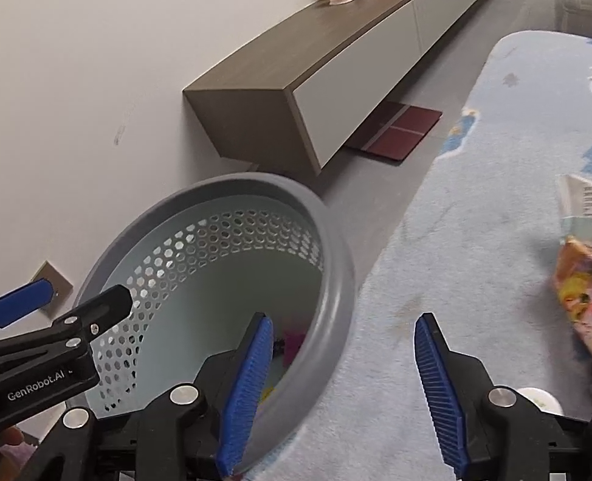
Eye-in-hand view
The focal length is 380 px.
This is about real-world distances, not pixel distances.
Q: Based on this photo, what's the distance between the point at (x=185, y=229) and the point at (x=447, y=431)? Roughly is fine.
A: 344 mm.
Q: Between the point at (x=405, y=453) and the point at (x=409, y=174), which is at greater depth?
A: The point at (x=409, y=174).
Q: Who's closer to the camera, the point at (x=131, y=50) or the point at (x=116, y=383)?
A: The point at (x=116, y=383).
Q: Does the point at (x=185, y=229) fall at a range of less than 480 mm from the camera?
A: Yep.
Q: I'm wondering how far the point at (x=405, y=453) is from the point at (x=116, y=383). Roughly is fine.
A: 271 mm.
